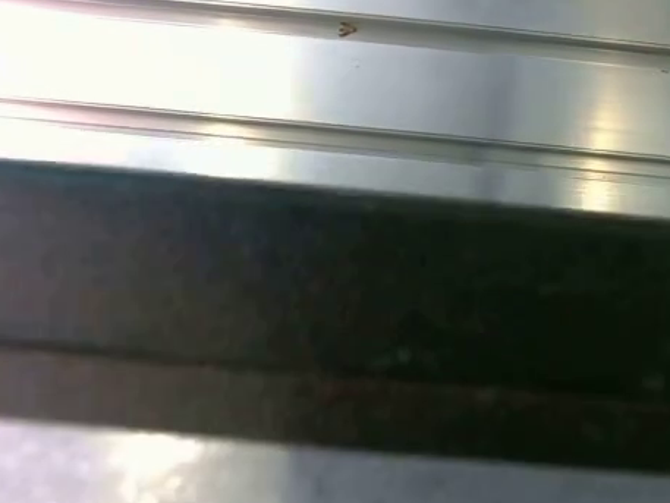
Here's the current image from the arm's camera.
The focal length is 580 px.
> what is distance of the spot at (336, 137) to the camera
8.1 inches.
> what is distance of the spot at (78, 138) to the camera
8.3 inches.
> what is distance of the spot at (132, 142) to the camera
8.3 inches.
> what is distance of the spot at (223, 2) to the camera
8.1 inches.
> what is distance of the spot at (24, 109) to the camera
8.3 inches.
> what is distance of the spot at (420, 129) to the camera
8.0 inches.
